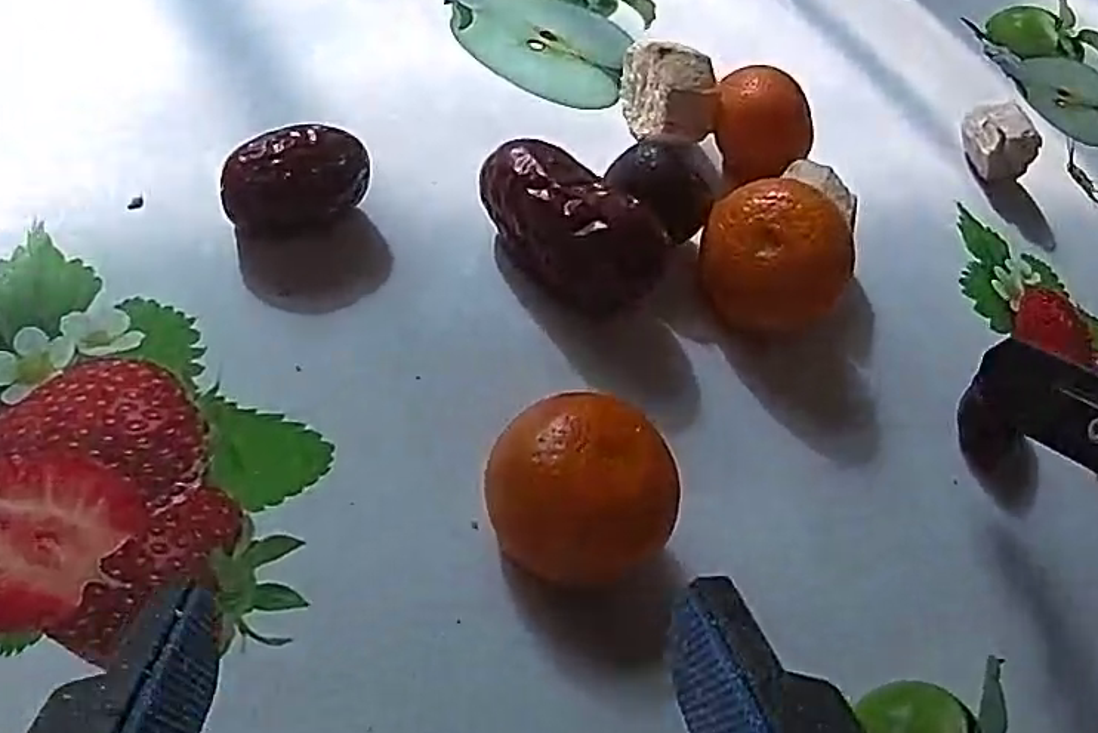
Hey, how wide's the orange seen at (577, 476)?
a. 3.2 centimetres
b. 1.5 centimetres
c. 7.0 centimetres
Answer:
a. 3.2 centimetres
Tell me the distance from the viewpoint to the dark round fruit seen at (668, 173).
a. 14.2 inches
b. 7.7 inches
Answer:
b. 7.7 inches
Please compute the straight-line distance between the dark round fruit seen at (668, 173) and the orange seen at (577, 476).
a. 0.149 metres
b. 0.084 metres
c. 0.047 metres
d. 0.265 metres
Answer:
b. 0.084 metres
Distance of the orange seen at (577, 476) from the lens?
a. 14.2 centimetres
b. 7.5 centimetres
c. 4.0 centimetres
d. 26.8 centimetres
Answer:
a. 14.2 centimetres
